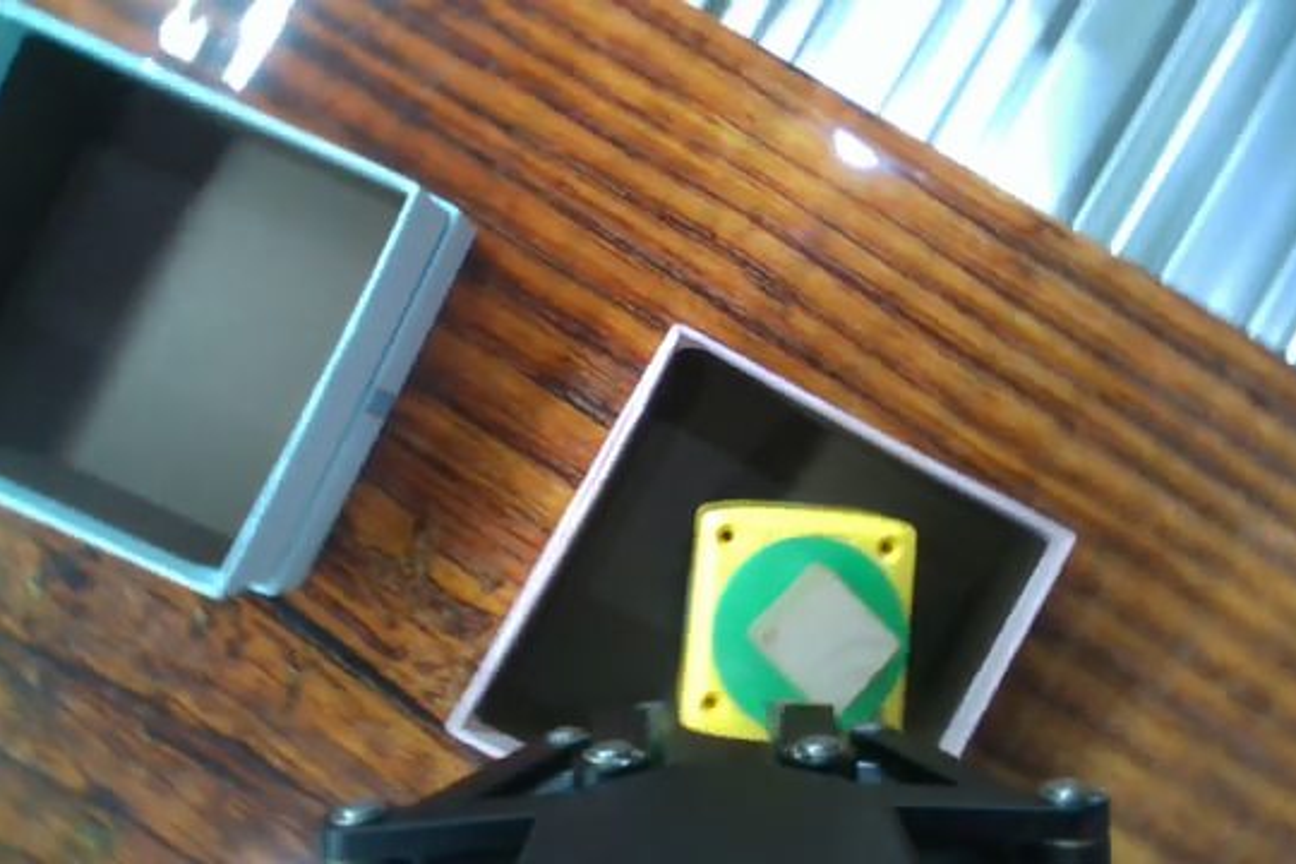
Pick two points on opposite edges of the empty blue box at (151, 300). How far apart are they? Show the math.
Actual size ≈ 14.9 cm
Edge pixels: (52, 526), (239, 103)
Size in pixels = √((239 − 52)² + (526 − 103)²) = 462 px
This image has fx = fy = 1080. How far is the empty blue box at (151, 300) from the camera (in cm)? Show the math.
Distance = focal length × actual size / size in pixels = 1080 × 14.9 / 462 = 34.8 cm
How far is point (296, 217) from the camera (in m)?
0.41
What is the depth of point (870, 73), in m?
0.42
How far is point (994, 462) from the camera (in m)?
0.42
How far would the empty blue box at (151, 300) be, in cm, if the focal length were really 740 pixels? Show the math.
Distance = focal length × actual size / size in pixels = 740 × 14.9 / 462 = 23.9 cm
